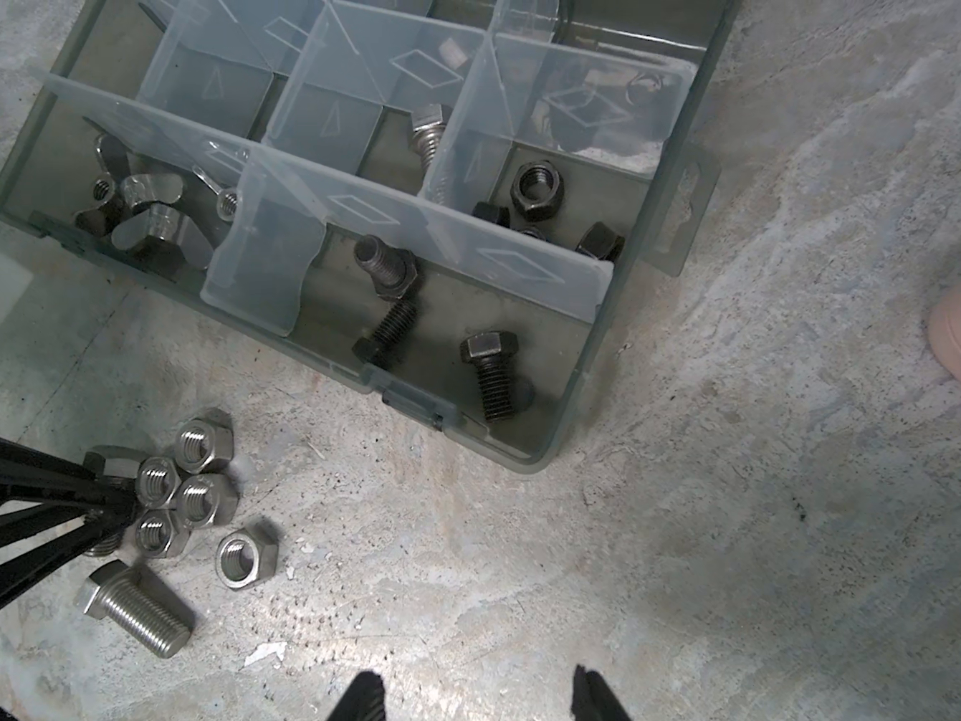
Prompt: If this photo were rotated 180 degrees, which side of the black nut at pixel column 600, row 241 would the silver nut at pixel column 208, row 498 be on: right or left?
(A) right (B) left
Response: A

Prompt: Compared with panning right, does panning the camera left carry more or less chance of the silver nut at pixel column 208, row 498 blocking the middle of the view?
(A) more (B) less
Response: A

